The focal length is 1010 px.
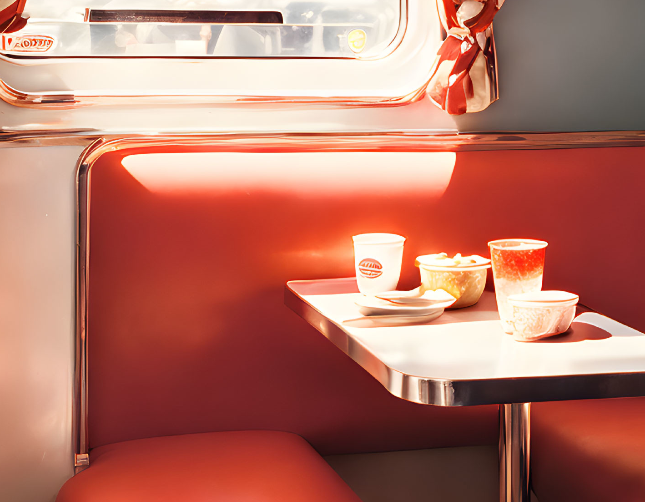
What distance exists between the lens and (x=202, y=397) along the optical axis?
2.26 m

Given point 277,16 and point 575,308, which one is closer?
point 575,308

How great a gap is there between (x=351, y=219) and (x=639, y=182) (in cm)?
74

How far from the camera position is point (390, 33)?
2.51 m

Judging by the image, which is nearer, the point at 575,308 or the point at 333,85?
the point at 575,308

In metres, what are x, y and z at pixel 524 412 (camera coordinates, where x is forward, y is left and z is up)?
(1.82, -0.36, -0.29)

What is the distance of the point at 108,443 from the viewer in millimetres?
2217

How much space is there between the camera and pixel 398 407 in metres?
2.37

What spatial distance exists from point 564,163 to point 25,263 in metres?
1.28

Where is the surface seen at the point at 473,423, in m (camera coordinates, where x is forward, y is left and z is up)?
(2.42, -0.36, -0.41)

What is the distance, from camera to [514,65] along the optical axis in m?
2.53

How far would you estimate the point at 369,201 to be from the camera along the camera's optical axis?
232 cm

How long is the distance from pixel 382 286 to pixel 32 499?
3.03 ft

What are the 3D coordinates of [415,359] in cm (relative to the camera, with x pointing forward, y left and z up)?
(156, -14, -17)

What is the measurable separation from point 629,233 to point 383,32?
2.55ft

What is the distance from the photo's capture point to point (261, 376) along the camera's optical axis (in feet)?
7.52

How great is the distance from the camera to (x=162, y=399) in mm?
2237

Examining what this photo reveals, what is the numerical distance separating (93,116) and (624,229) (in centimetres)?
130

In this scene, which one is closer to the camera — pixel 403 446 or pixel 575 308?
pixel 575 308

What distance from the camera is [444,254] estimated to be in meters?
2.07

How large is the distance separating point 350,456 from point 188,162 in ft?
2.73
